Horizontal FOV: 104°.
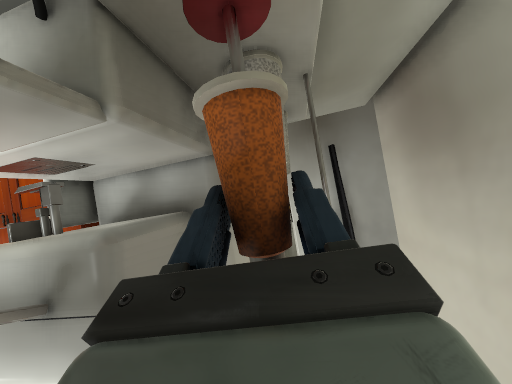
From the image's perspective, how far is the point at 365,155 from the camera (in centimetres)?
109.9

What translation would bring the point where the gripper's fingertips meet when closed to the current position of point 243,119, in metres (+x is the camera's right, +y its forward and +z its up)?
(-0.010, -0.046, 0.041)

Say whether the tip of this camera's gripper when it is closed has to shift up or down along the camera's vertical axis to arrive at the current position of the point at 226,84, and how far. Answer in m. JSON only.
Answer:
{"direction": "up", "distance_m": 0.057}

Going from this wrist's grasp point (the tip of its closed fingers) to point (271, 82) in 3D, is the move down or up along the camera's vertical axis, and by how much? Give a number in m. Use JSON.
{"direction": "up", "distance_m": 0.061}

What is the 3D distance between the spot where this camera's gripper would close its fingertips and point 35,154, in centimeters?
17.7

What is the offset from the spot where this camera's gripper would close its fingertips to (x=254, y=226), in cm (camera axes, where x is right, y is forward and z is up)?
(-0.4, -4.1, -1.8)

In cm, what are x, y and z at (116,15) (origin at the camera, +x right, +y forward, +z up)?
(-8.8, 12.6, 11.1)

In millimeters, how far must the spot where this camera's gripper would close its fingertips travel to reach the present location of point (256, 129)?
57

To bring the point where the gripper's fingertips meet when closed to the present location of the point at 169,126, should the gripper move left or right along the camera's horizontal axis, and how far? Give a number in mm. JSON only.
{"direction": "left", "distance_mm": 76}

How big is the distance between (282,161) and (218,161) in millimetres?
38

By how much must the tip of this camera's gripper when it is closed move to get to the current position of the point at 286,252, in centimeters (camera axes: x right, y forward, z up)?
(22.0, 131.2, -44.1)

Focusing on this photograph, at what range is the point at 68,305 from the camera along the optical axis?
0.144 meters

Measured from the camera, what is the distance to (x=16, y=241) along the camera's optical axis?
0.590ft

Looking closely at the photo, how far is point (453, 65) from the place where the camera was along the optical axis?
22.8cm

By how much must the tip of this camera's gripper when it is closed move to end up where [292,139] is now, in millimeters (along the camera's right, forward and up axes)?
(190, 905, 279)

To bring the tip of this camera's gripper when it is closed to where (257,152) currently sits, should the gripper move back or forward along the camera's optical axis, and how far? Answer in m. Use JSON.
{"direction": "back", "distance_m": 0.044}

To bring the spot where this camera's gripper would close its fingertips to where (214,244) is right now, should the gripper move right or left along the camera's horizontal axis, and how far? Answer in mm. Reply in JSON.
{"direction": "left", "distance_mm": 26}

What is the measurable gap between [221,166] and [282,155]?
0.121 ft

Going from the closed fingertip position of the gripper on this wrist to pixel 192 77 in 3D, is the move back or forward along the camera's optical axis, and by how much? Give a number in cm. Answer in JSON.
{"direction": "forward", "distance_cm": 4.6}

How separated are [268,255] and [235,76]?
0.319 feet
